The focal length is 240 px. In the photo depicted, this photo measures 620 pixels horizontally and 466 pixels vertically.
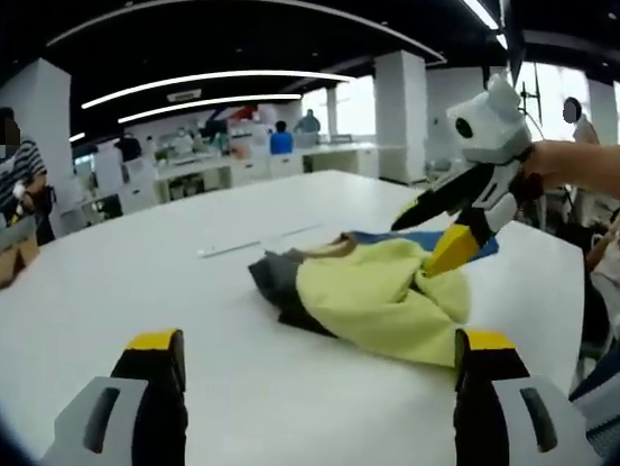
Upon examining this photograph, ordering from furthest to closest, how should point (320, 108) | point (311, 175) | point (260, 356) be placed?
point (320, 108) → point (311, 175) → point (260, 356)

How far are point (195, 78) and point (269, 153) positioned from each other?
3.261 meters

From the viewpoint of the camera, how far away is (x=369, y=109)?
15.519ft

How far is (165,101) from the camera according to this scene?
4730 mm

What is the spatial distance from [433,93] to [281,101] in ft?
13.426

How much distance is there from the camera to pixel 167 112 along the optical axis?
4.971m

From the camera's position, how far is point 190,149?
5064mm

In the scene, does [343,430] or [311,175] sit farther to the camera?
[311,175]

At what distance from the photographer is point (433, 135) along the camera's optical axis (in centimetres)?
423.0

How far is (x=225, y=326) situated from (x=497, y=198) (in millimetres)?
319

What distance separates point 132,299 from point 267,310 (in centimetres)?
24.7

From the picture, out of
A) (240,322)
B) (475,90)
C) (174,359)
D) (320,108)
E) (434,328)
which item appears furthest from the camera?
(320,108)

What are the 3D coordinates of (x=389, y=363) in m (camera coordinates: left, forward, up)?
(-0.080, 0.207, -0.133)

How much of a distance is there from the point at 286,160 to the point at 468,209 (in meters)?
2.466

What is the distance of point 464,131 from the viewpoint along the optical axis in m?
0.175

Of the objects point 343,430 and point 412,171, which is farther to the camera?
point 412,171

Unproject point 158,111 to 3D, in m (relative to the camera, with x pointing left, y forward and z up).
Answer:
(4.049, 4.773, 3.185)

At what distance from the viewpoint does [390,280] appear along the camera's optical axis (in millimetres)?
291

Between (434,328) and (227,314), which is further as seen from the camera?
(227,314)

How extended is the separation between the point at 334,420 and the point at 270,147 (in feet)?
8.933

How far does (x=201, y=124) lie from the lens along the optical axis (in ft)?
17.382

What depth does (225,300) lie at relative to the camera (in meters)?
0.320

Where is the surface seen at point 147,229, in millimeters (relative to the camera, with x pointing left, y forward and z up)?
(509, 619, 10)
